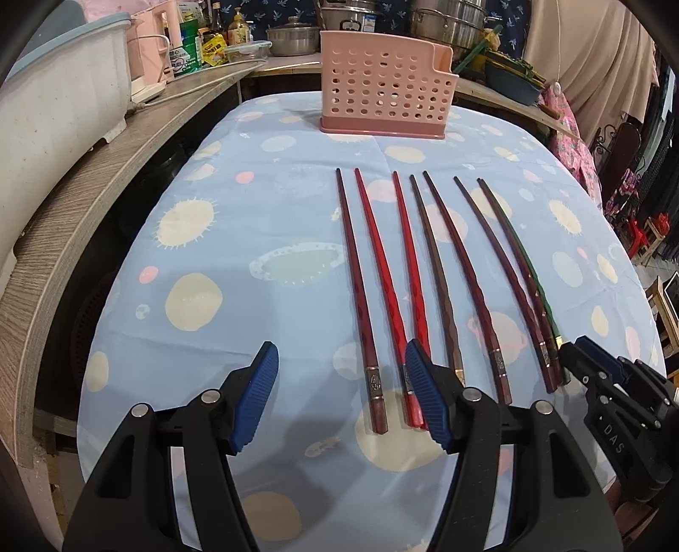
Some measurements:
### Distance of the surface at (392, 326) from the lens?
16.2 cm

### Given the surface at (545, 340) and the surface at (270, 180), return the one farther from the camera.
the surface at (270, 180)

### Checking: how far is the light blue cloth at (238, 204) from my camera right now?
22.6 cm

